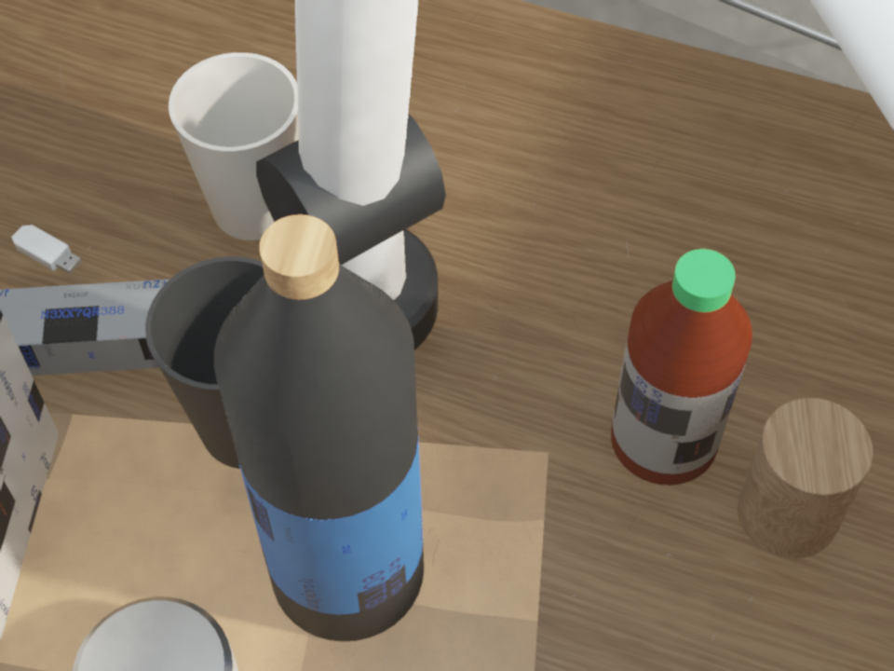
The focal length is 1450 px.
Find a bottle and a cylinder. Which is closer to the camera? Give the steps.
Bottle: at (326, 434), depth: about 61.2 cm
Cylinder: at (804, 477), depth: about 77.1 cm
Compare the depths: 61.2 < 77.1
Closer to the camera: bottle
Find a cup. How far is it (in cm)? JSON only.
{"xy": [235, 117], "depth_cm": 94.6}
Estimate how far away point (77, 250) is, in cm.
95.7
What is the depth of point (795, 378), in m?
0.900
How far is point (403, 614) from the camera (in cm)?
81.2
